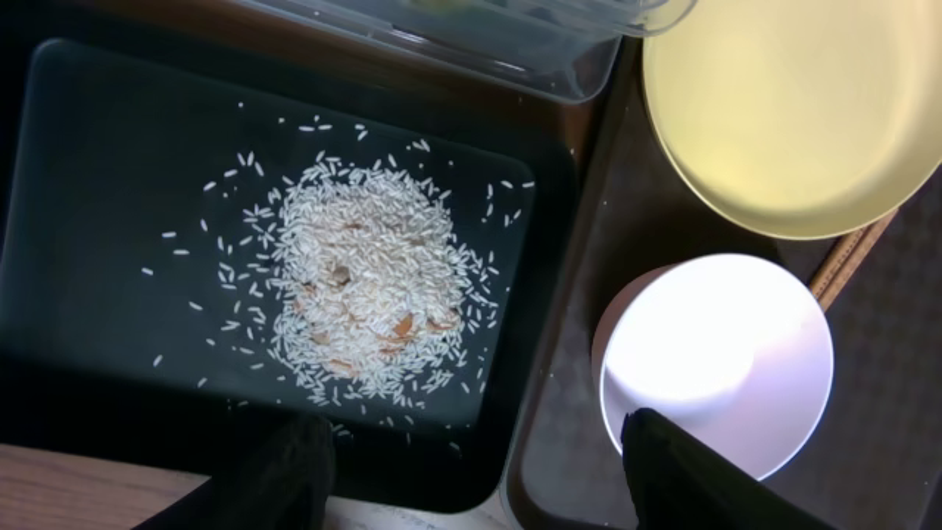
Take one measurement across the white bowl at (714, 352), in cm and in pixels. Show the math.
Physical size ≈ 12.4 cm
Edges: (595, 337), (831, 382)
Apparent size = √((831 - 595)² + (382 - 337)²) = 240 px
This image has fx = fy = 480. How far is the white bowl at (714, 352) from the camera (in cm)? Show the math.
Depth = focal length × physical size / apparent size = 480 × 12.4 / 240 = 24.8 cm
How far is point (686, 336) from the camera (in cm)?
27.0
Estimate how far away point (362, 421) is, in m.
0.260
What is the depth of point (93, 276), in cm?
23.5
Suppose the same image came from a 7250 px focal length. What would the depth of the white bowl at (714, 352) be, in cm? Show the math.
Depth = focal length × physical size / apparent size = 7250 × 12.4 / 240 = 374.6 cm
